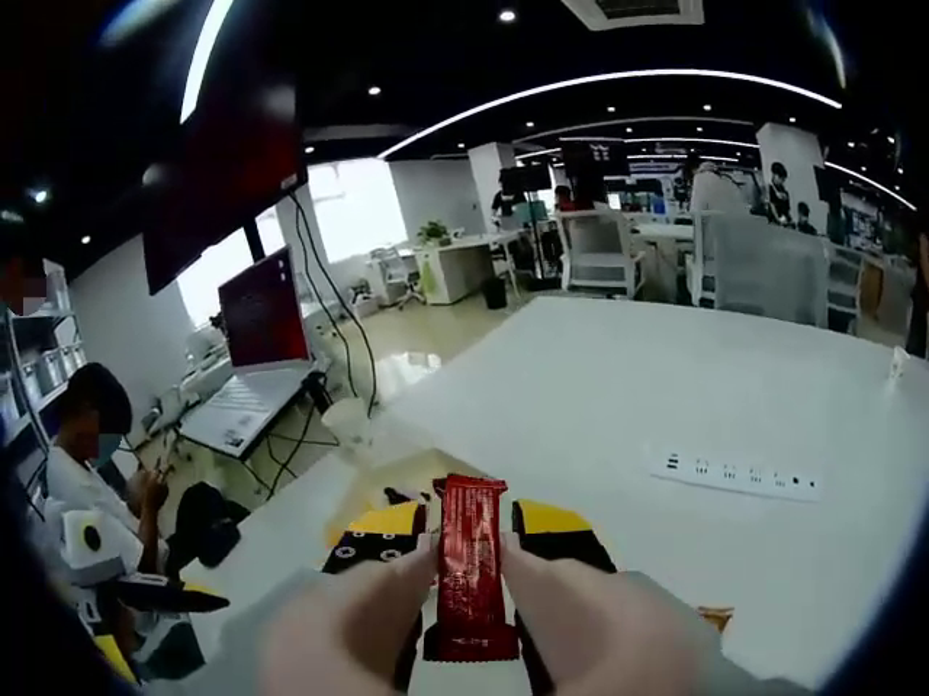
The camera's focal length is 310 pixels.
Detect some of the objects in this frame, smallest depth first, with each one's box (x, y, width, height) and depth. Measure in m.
1. gray office chair: [691, 212, 32, 94], 1.299 m
2. gray office chair: [556, 209, 88, 90], 1.767 m
3. black monitor: [591, 145, 39, 30], 1.951 m
4. white desk: [633, 223, 61, 19], 2.156 m
5. black monitor: [501, 164, 51, 32], 3.279 m
6. black trash can: [482, 277, 25, 33], 3.405 m
7. white desk: [415, 231, 108, 73], 3.849 m
8. green potted plant: [418, 220, 33, 26], 3.952 m
9. gray office chair: [370, 246, 55, 64], 4.352 m
10. black monitor: [634, 178, 29, 18], 4.469 m

